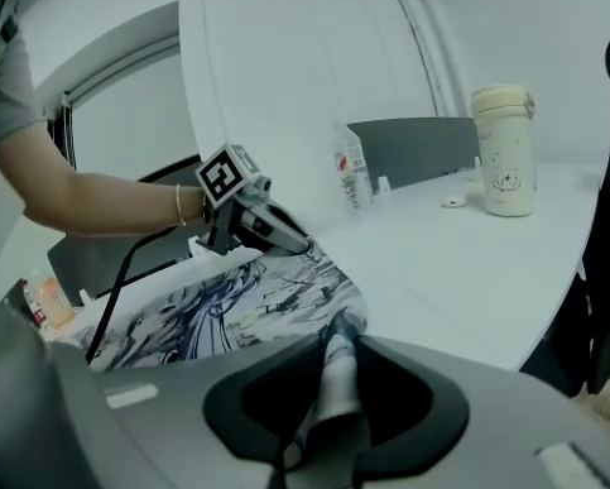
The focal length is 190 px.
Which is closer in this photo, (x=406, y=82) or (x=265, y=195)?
(x=265, y=195)

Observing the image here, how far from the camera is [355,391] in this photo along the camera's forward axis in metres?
0.08

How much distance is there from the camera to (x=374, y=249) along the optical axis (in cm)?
22.9

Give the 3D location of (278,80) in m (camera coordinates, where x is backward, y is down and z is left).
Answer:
(-0.554, -0.571, 0.116)

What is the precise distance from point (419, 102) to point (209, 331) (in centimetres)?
110.4

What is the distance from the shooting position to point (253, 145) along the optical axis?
59.6 centimetres

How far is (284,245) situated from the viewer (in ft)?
0.94

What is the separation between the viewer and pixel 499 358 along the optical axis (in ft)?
0.19

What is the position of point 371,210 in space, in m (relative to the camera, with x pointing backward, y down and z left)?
(-0.430, -0.083, -0.158)

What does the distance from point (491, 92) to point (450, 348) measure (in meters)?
0.29

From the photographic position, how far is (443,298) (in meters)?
0.12

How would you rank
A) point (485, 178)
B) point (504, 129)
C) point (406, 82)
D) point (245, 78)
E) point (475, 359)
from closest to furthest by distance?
1. point (475, 359)
2. point (504, 129)
3. point (485, 178)
4. point (245, 78)
5. point (406, 82)

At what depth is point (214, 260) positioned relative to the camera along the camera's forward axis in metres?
0.44

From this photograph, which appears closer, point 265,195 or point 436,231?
point 436,231

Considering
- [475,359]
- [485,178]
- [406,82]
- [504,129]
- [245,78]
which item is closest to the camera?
[475,359]

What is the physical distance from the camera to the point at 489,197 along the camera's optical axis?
0.19 m

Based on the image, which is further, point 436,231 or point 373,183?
point 373,183

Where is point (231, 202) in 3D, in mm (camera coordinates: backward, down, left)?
(-254, -56, 100)

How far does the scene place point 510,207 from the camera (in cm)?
16.4

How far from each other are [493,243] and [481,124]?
0.17 metres

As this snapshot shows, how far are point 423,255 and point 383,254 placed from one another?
0.155ft

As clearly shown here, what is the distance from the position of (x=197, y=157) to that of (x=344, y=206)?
64.4 cm

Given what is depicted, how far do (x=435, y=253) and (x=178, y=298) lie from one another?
1.207 feet
